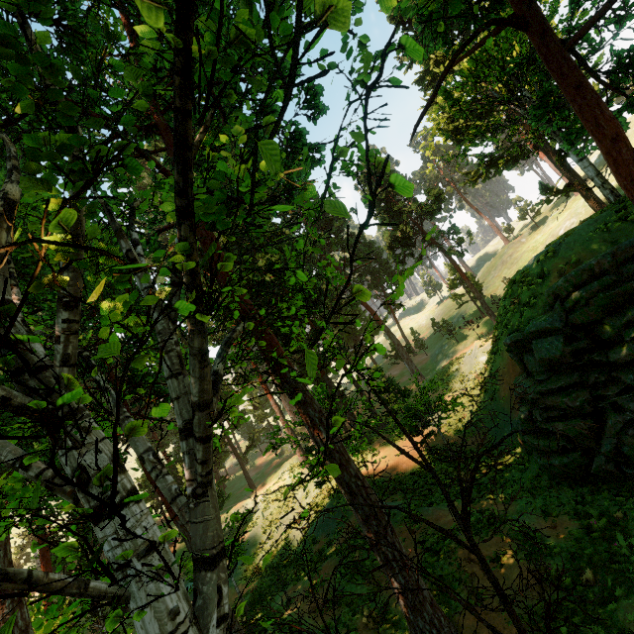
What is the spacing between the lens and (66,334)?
3709mm

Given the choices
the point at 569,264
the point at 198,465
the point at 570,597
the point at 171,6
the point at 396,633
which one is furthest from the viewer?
the point at 569,264

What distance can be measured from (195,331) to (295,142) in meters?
12.3

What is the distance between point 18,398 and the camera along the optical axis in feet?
11.2

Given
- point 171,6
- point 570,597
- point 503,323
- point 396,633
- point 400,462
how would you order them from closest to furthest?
point 570,597
point 396,633
point 171,6
point 503,323
point 400,462

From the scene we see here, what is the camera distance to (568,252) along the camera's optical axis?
14.3 m

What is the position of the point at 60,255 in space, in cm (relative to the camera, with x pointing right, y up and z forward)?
(-212, 51, 263)

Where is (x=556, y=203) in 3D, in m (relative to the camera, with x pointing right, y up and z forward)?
(42.36, 20.08, 56.12)

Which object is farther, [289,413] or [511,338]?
[289,413]

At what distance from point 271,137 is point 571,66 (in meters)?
11.7

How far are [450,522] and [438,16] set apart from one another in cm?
1606

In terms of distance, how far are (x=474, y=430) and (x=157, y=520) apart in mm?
59008

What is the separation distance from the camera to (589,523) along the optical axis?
1035cm

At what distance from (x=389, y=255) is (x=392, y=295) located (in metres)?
30.8

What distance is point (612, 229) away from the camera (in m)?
12.8

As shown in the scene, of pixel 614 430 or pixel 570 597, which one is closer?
pixel 570 597

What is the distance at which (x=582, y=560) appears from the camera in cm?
934

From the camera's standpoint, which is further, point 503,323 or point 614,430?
point 503,323

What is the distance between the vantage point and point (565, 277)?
11.5 meters

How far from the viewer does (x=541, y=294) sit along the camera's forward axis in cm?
1519

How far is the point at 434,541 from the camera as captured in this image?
12.7 meters

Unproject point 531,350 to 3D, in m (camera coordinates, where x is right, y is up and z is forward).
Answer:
(9.33, -1.44, 13.80)

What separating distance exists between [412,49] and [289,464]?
3972cm
